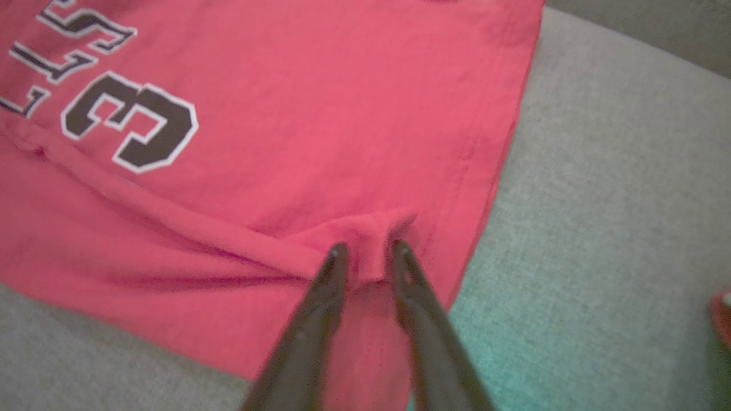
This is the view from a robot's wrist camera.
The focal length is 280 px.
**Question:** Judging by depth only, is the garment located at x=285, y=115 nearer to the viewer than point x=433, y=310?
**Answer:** nope

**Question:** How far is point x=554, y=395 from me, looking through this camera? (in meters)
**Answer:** Somewhere near 0.105 m.

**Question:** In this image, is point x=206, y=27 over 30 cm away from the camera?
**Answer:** nope

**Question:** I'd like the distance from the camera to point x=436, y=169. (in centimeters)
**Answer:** 13.0 cm from the camera.

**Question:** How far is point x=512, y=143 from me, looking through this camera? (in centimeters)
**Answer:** It's roughly 13.5 cm from the lens.

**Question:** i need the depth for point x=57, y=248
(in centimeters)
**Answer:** 11.4 cm, roughly.

